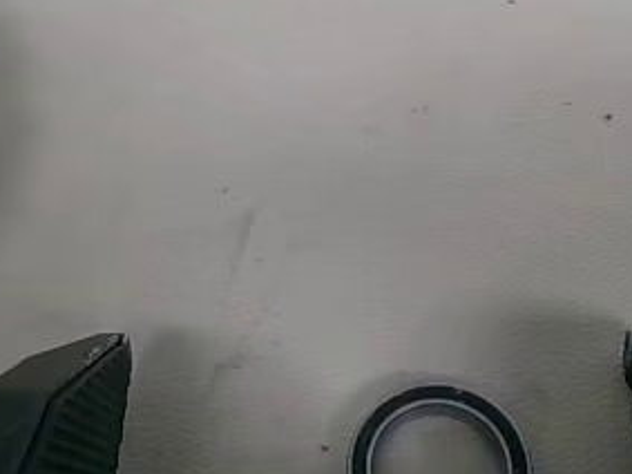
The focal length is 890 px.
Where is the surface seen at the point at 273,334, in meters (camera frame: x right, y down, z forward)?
(-0.005, 0.012, 0.109)

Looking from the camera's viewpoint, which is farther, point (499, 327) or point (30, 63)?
point (30, 63)

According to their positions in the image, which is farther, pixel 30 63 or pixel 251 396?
pixel 30 63

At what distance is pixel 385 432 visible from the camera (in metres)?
0.102

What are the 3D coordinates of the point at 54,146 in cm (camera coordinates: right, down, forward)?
(-3.7, -1.3, 12.3)

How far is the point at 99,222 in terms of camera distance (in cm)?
11.7

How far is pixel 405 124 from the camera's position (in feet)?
0.404

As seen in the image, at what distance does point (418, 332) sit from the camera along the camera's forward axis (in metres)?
0.108

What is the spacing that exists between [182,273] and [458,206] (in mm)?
37

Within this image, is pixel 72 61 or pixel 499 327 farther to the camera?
pixel 72 61

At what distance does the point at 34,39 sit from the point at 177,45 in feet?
0.072

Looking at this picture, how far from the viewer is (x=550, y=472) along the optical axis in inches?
3.89

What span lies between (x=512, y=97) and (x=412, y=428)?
0.162 ft

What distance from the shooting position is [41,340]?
0.109 meters

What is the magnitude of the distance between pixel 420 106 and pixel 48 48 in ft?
0.183

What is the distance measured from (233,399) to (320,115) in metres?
0.042

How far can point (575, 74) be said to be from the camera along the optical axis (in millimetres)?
126

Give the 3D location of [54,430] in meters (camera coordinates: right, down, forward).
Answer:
(-0.022, 0.016, 0.073)

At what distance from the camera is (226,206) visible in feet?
0.386

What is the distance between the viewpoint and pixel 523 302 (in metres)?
0.109
